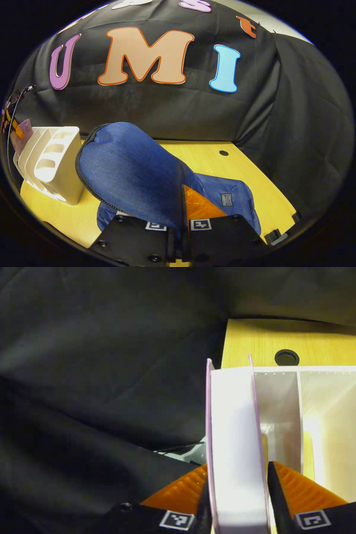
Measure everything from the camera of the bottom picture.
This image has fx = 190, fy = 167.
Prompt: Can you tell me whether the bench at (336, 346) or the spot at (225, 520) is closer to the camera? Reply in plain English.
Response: The spot at (225, 520) is in front.

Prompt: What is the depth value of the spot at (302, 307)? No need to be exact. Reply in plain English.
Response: That's 241 millimeters.

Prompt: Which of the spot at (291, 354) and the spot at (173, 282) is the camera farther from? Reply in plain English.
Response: The spot at (291, 354), it's more distant.

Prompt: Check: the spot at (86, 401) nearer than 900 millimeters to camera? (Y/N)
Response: Y

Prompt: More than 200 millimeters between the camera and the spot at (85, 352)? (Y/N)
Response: Y

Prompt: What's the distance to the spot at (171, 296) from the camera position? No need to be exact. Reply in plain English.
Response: 275 millimeters, roughly.

